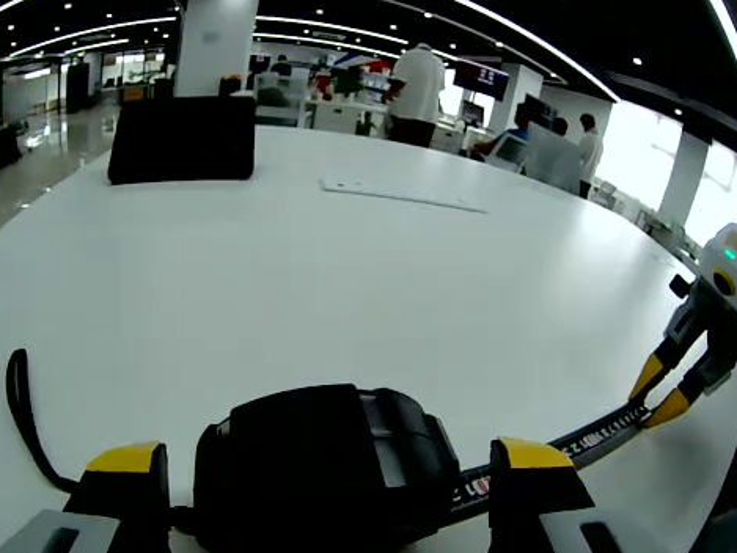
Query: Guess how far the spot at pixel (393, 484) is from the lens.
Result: 2.7 inches.
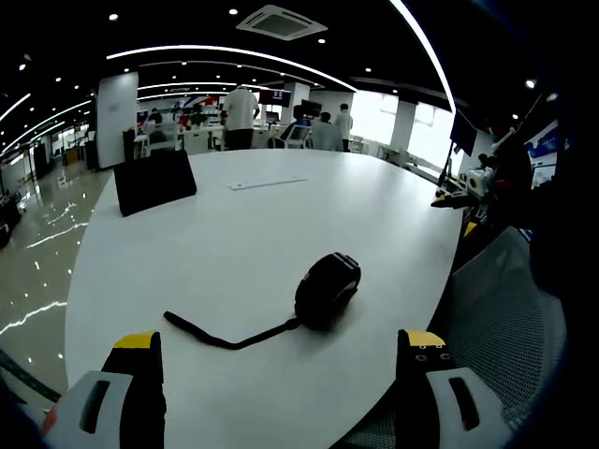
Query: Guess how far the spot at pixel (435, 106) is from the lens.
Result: 138.3 inches.
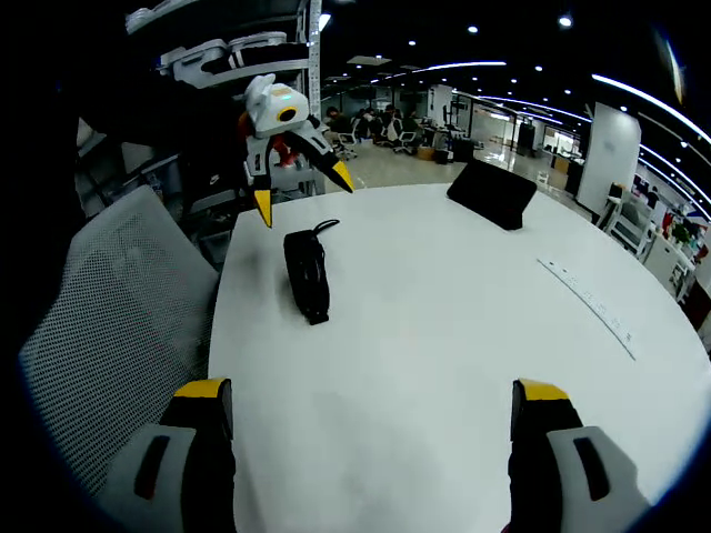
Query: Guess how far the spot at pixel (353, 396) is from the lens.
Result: 8.2 inches.
